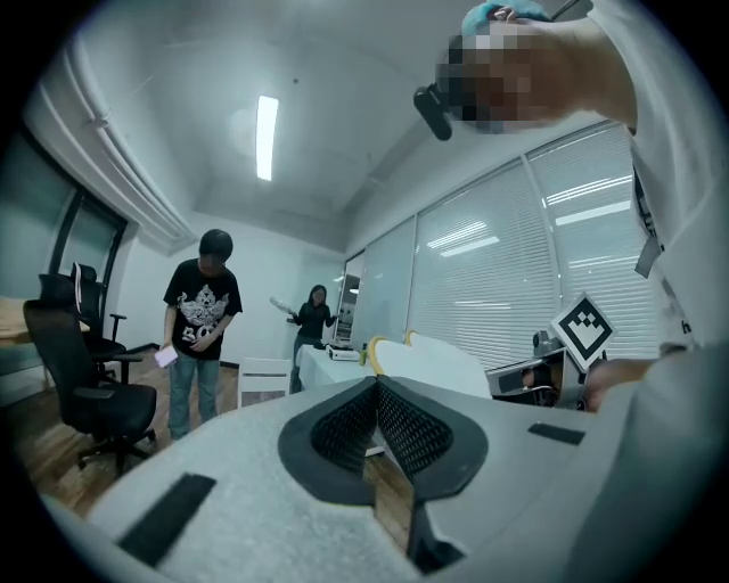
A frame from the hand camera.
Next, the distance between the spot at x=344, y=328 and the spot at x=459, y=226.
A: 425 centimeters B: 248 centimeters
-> B: 248 centimeters
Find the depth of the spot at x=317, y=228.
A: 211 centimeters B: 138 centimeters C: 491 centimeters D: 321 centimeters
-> D: 321 centimeters
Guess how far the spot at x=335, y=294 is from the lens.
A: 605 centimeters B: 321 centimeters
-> B: 321 centimeters
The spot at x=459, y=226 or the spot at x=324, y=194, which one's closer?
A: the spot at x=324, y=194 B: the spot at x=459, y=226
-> B: the spot at x=459, y=226
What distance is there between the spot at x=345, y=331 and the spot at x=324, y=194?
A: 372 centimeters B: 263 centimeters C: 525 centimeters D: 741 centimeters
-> B: 263 centimeters
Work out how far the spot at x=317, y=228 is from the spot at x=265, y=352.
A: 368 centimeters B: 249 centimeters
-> B: 249 centimeters
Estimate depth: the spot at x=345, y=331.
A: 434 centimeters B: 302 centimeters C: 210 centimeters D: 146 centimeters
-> B: 302 centimeters
